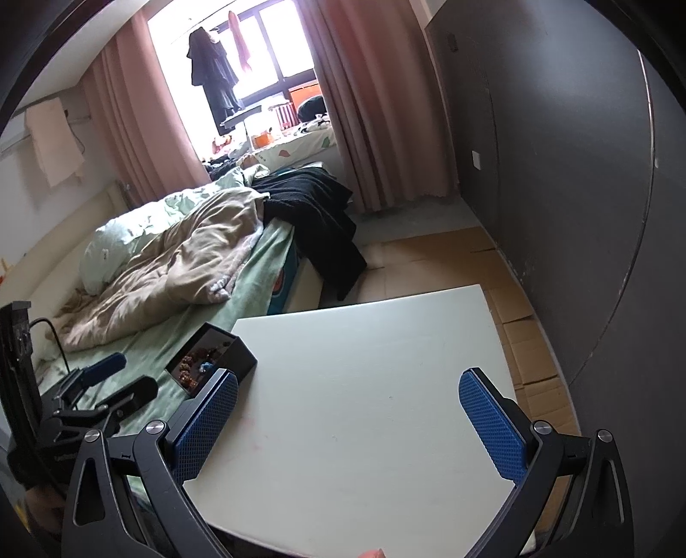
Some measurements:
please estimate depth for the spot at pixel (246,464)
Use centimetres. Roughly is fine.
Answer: About 26 cm from the camera.
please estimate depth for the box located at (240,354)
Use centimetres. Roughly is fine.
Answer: 36 cm or so.
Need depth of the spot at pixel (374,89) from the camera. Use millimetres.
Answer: It's about 1156 mm away.
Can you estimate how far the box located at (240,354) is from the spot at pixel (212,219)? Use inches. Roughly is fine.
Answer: roughly 24 in
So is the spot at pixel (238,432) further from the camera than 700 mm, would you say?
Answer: No.
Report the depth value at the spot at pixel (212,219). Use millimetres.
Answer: Roughly 767 mm.
